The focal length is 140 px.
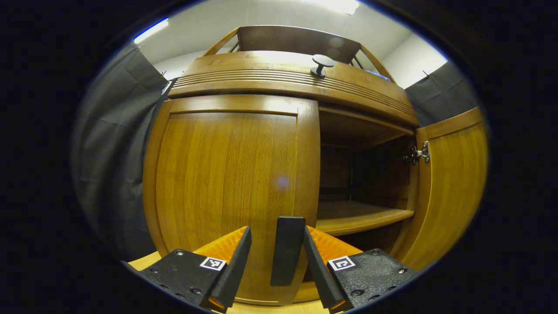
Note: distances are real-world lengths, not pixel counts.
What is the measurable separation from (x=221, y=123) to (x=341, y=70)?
0.277 meters

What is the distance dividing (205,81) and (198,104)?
2.41 inches

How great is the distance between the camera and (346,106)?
0.213 metres

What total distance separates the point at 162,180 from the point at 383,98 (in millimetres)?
456

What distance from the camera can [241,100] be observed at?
192mm

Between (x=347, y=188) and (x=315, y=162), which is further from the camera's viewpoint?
(x=347, y=188)

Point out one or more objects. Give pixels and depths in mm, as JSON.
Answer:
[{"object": "shoe cabinet", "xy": [287, 80], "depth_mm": 203}, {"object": "shelf", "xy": [362, 215], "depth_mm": 234}]

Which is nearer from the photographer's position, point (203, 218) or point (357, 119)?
point (203, 218)

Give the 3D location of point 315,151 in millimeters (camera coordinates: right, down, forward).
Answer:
(55, -11, 194)

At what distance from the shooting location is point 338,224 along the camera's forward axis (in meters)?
0.192

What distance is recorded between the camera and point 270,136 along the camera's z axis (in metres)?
0.191

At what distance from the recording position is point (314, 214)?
0.588ft

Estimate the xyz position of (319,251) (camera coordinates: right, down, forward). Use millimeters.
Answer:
(33, 83, 84)

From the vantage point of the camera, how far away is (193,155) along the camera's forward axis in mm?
174

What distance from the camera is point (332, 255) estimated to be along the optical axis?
7.5cm

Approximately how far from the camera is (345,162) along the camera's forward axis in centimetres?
57.2

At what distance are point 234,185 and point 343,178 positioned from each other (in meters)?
0.529

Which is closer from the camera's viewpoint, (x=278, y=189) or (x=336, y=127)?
(x=278, y=189)
